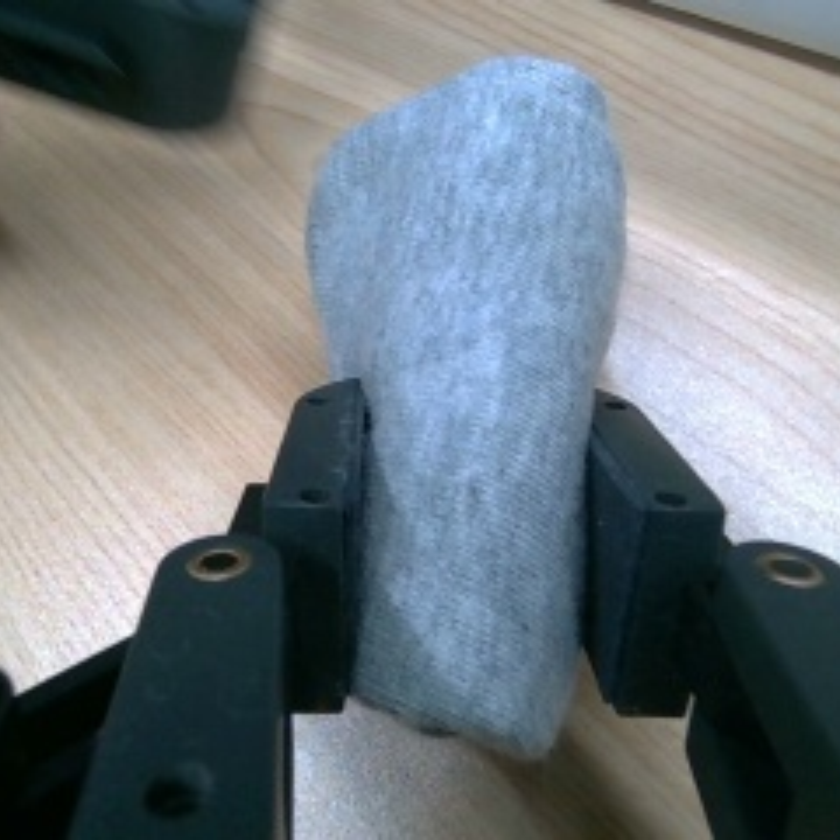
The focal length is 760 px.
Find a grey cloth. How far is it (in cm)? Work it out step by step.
Position in the image: (467, 201)
Edges: (465, 75), (465, 733)
Apparent span = 733 - 75 = 658 px
Real span ≈ 7.1 cm
Distance = focal length * real span / apparent span = 760 * 7.1 / 658 = 8.2 cm
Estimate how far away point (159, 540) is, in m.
0.130
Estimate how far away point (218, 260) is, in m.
0.158
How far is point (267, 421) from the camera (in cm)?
13.6
